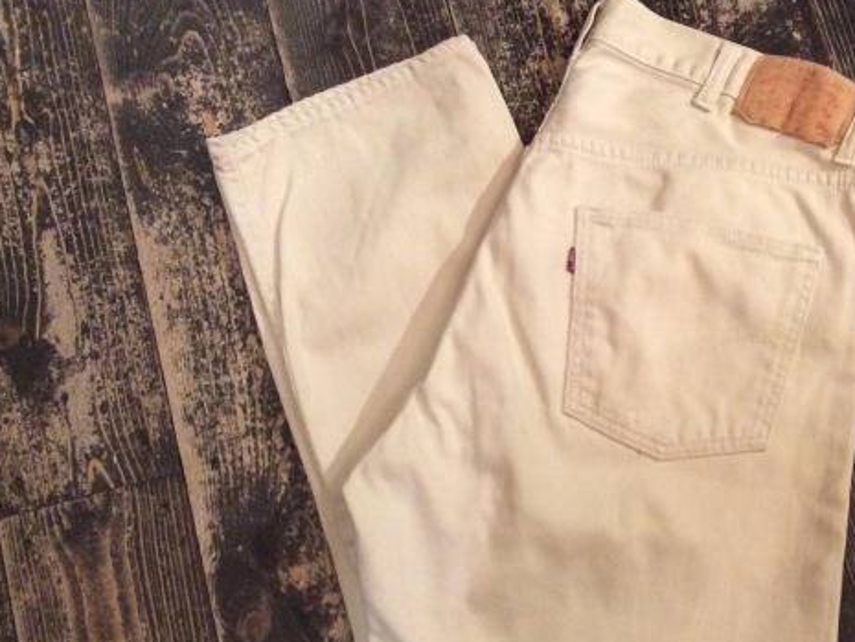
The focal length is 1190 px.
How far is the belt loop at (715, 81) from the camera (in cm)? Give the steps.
Edges: (736, 44), (701, 109)
Real span ~ 5.4 cm
Span in the image = sqrt((736 - 701)**2 + (109 - 44)**2) = 74 px
Depth = focal length * real span / span in the image = 1190 * 5.4 / 74 = 86.8 cm
